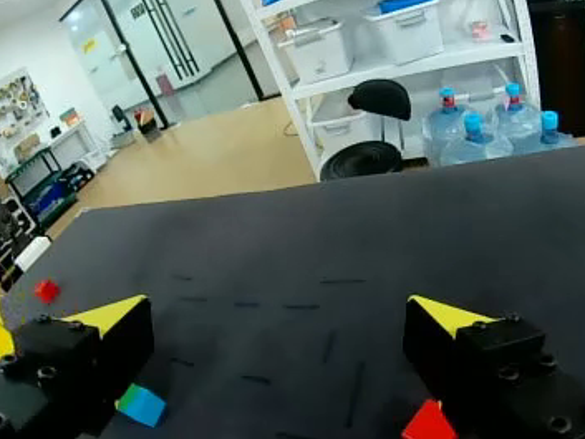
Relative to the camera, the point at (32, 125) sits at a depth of 10.8 feet.
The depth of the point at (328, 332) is 1.0 feet.
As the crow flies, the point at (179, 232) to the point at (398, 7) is 4.3 feet.
